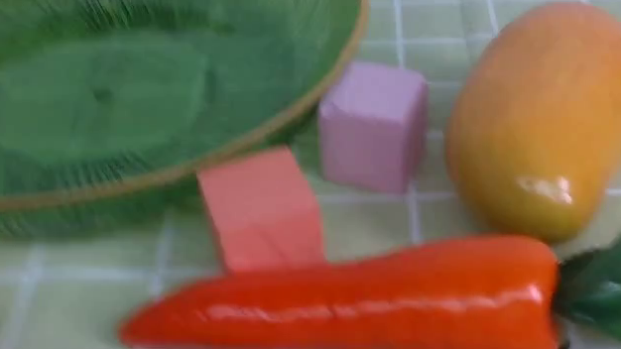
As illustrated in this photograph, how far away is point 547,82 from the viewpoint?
308mm

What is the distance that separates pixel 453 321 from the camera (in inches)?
10.53

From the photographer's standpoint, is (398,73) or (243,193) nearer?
(243,193)

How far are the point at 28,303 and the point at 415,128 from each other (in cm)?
15.6

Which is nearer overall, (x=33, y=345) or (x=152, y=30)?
(x=33, y=345)

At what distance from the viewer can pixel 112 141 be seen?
389 mm

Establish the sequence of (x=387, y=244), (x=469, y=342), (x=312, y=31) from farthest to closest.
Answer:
1. (x=312, y=31)
2. (x=387, y=244)
3. (x=469, y=342)

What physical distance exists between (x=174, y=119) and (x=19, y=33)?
0.370 ft

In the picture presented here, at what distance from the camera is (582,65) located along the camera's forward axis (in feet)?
1.025

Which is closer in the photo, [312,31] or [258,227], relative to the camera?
[258,227]

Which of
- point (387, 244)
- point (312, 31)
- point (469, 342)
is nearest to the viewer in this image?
point (469, 342)

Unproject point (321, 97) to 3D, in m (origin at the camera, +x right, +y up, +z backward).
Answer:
(0.004, 0.029, -0.344)

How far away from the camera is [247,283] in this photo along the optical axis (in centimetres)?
29.1

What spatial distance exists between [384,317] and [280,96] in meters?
0.157

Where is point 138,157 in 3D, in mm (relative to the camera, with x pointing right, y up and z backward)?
(-72, 7, -378)

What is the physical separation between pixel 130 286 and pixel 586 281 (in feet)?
0.509

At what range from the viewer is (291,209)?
29.7 centimetres

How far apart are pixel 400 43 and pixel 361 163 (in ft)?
0.366

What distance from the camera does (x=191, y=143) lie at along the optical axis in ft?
1.255

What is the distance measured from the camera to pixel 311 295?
0.281 m

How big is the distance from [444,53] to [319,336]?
0.198m

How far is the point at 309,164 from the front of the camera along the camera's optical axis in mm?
371

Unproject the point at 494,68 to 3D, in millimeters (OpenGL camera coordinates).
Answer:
(66, 38, -326)
